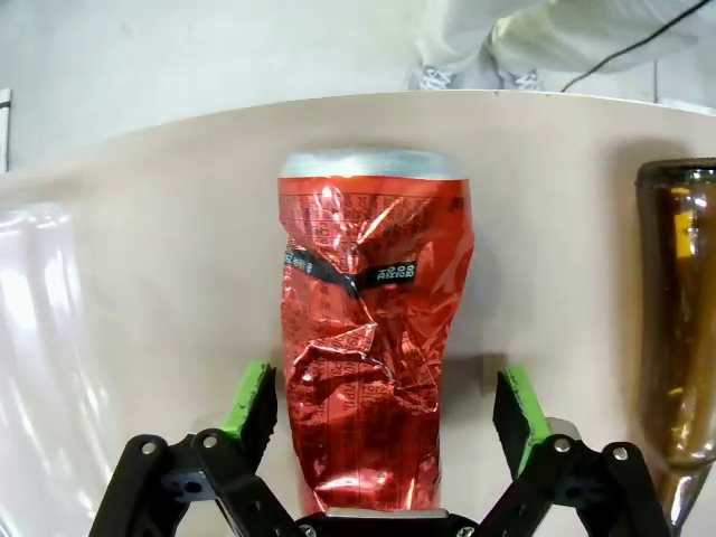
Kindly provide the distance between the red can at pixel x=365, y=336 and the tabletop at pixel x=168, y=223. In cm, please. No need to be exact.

9

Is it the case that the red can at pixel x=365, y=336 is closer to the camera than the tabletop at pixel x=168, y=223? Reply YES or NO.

YES

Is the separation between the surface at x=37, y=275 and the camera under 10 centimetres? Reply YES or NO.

NO

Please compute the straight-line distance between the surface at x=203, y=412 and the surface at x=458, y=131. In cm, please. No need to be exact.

15

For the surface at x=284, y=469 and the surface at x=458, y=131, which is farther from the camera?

surface at x=284, y=469

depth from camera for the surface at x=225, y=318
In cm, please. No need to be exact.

15

